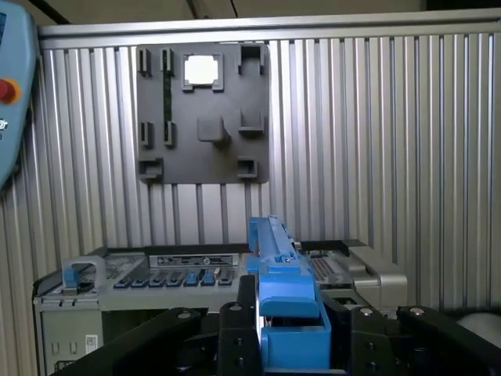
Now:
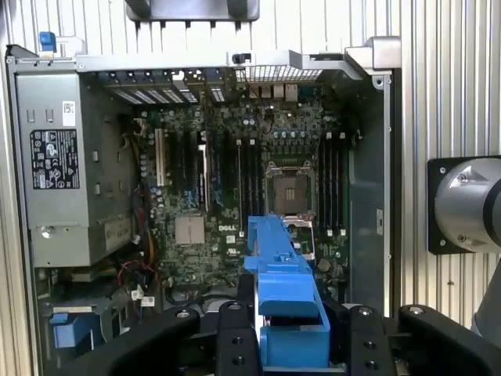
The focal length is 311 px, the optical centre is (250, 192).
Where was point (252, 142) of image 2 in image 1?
hidden
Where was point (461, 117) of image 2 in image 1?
[465, 271]
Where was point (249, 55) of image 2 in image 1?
hidden
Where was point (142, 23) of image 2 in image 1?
[152, 186]
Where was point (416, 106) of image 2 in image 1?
[420, 262]
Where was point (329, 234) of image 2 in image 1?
out of view
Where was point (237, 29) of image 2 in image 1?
[246, 191]
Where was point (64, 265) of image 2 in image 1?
out of view
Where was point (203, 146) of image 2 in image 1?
hidden
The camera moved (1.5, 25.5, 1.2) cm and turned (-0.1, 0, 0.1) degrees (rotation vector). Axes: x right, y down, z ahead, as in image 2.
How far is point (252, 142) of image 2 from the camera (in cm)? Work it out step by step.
Match in image 1: hidden, so can't triangulate
Estimated depth: about 46.5 cm
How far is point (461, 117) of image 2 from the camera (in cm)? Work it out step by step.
Match in image 1: (465, 271)
Lens distortion: small
Corrected for the turn = (465, 271) rotated by (0.1, 0, -0.1) degrees = (465, 270)
Shift in y = 270 - 117 = 153 px
Pixels from centre = 270 - 192 = 78 px
Depth = (focal length * move down - pixels from centre * move ahead) / shift = (311 * 25.5 - 78 * 1.2) / 153 = (7930.5 - 93.6) / 153 = 7836.9 / 153 = 51.2 cm
